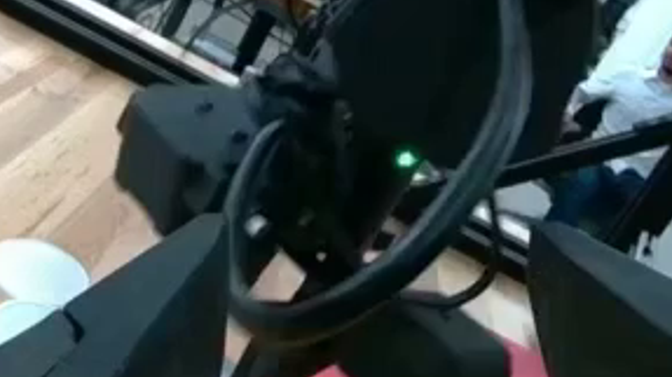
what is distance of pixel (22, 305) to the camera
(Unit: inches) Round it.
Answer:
approximately 12 in
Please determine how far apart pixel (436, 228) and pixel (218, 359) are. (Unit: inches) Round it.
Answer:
approximately 3 in
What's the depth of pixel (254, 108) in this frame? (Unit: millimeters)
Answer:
approximately 250 mm
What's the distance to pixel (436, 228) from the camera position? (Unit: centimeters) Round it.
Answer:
approximately 16 cm
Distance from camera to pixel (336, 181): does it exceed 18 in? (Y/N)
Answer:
N
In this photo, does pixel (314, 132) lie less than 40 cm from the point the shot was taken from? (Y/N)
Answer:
Y
